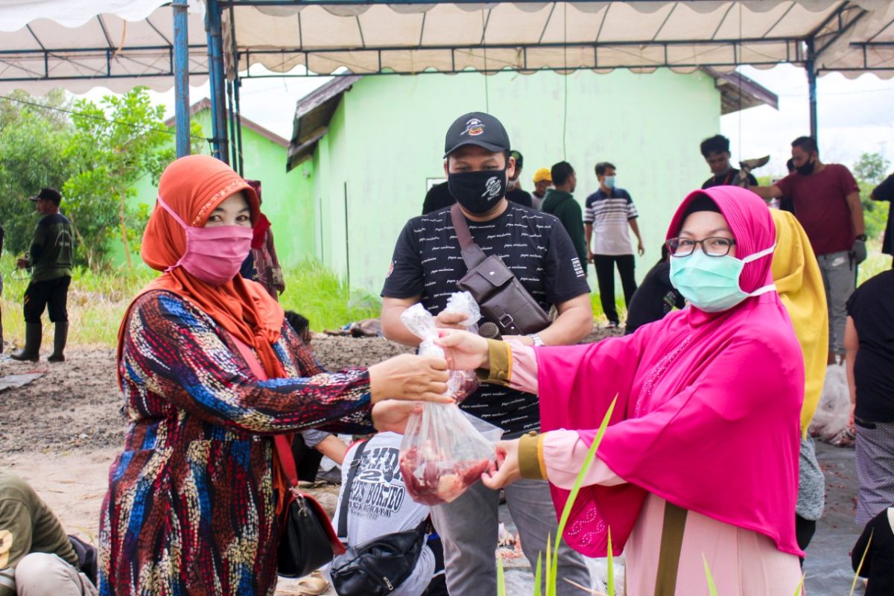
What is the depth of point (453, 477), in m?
2.20
